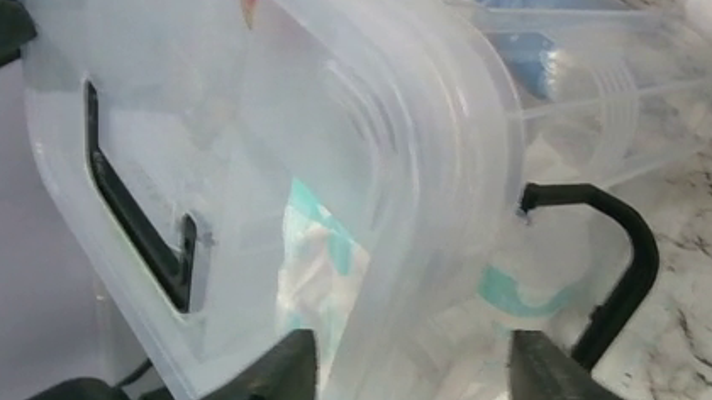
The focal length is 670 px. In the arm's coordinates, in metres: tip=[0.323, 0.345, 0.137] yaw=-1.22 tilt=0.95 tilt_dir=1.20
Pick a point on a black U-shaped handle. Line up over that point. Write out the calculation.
Black U-shaped handle: pixel (173, 265)
Going straight down, the gripper lands at: (415, 340)
Error right in the image ~ -0.096 m
Error up in the image ~ -0.002 m
Image right, in the arm's axes = (cos(yaw), sin(yaw)) = (cos(-1.22), sin(-1.22)) = (0.344, -0.939)
Image up, in the arm's axes = (-sin(yaw), cos(yaw)) = (0.939, 0.344)
Move = error right * image right + error up * image up = -0.096 * (0.344, -0.939) + (-0.002) * (0.939, 0.344) = (-0.035, 0.089) m
Target = tip + move = (0.323, 0.345) + (-0.035, 0.089) = (0.288, 0.434) m
Length of the move = sqrt((-0.035)**2 + 0.089**2) = 0.096 m
Lined up to begin with (within 0.02 m)? 0.096 >= 0.02, so no
